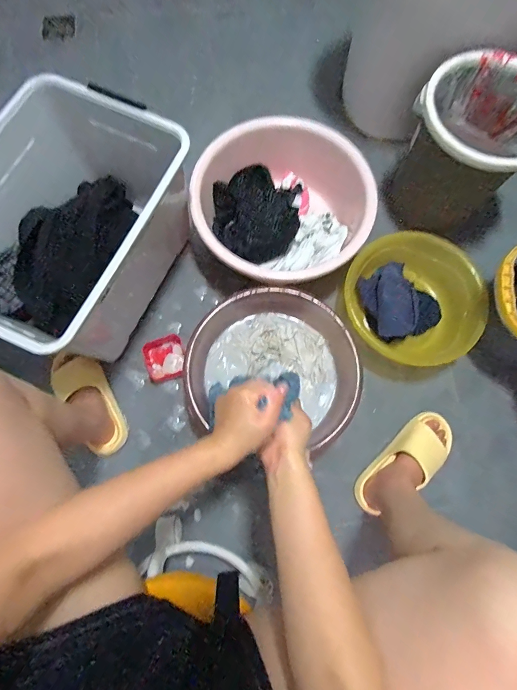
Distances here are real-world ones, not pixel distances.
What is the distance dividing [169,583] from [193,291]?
1.907 feet

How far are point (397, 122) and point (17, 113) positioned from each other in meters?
0.885

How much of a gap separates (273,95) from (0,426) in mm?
1310

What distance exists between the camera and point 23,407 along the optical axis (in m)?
0.391

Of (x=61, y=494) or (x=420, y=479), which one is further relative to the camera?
(x=420, y=479)

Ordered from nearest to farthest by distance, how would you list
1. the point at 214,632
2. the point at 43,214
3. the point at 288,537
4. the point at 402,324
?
the point at 288,537
the point at 214,632
the point at 43,214
the point at 402,324

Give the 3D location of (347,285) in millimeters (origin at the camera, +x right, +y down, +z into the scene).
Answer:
(194, -131, 777)

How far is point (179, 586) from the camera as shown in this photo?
1.669ft

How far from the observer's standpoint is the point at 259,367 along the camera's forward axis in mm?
757

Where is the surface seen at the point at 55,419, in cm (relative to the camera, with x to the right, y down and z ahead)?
(-27.1, 9.9, 47.4)

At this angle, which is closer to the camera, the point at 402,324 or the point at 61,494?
the point at 61,494

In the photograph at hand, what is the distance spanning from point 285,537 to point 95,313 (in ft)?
1.992

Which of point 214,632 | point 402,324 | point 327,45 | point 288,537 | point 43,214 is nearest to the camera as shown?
point 288,537

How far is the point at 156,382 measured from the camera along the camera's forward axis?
80.1 centimetres

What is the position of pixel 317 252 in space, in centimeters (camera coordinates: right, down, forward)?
(13.3, -21.0, 80.8)

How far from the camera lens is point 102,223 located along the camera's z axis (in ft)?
2.427

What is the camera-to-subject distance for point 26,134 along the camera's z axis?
667mm

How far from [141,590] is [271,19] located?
4.753 feet

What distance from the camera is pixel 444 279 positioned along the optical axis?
80.9 cm

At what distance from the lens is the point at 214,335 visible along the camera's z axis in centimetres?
76.1

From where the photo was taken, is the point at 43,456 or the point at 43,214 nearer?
the point at 43,456

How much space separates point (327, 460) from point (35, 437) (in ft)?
2.108

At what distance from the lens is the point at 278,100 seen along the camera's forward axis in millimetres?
1227
